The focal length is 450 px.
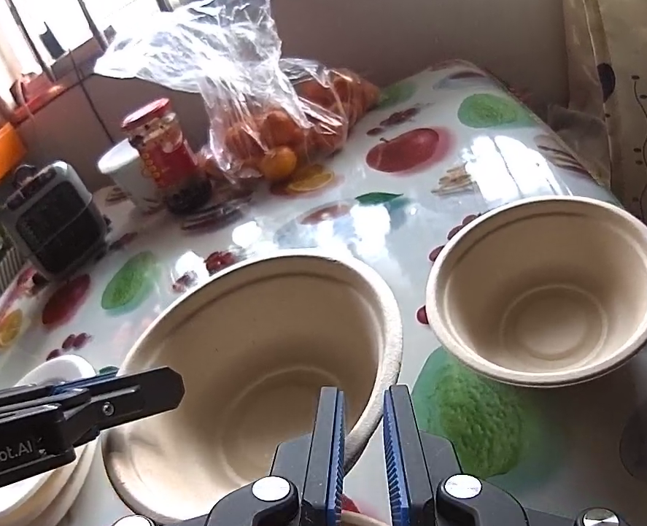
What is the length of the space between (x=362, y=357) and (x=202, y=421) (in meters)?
0.083

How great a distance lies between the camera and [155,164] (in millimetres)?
496

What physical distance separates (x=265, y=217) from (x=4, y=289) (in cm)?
52.7

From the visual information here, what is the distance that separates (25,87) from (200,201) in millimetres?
573

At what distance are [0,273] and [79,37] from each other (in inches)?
17.50

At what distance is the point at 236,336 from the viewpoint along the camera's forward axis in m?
0.210

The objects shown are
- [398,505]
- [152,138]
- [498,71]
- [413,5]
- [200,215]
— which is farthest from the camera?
[498,71]

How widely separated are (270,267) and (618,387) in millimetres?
190

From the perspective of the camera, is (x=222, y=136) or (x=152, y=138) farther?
(x=222, y=136)

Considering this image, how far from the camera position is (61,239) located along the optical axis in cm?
51.4

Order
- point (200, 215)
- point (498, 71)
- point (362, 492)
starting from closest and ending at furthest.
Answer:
point (362, 492) → point (200, 215) → point (498, 71)

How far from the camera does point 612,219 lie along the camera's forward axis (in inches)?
8.53

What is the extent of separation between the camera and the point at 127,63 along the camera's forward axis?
0.513m

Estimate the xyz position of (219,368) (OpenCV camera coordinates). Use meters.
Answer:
(-0.050, 0.050, 0.208)

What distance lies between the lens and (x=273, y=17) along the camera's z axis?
24.41 inches

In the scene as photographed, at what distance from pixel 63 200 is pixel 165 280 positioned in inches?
8.13

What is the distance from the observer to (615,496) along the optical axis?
6.12 inches

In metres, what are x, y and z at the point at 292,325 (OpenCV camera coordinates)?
(-0.014, 0.029, 0.205)

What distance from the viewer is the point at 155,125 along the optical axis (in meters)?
0.472

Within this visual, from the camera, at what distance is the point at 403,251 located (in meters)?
0.345

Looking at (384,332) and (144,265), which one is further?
(144,265)

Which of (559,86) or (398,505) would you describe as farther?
(559,86)

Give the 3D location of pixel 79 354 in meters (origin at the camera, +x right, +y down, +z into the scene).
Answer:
(-0.246, 0.088, 0.399)
